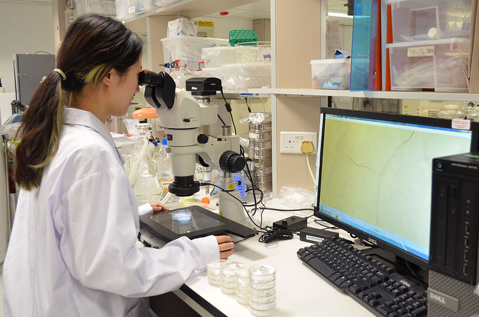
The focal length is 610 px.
Could you check if the laboratory bottle located at (144, 171) is closer to the camera than 610 centimeters? (Y/N) -> Y
Tell me how far into the scene the plastic storage bin located at (429, 65) sits, measured from the camera. -> Estimated at 173 centimeters.
Work out how far the plastic storage bin located at (429, 65) is from the laboratory bottle located at (144, 171). -> Somewhere around 126 centimeters.
How far away from the viewer does the plastic bag located at (296, 197) sit? -> Roughly 233 centimeters from the viewpoint.
How far does the spot at pixel (81, 88) sit from the spot at pixel (397, 64)? -> Roughly 91 centimeters in a straight line.
Need depth of the spot at pixel (81, 88) from the camera. -> I'd estimate 169 centimeters.
Can you tell how far the monitor stand is from the camera? -> It's roughly 170 centimeters from the lens.
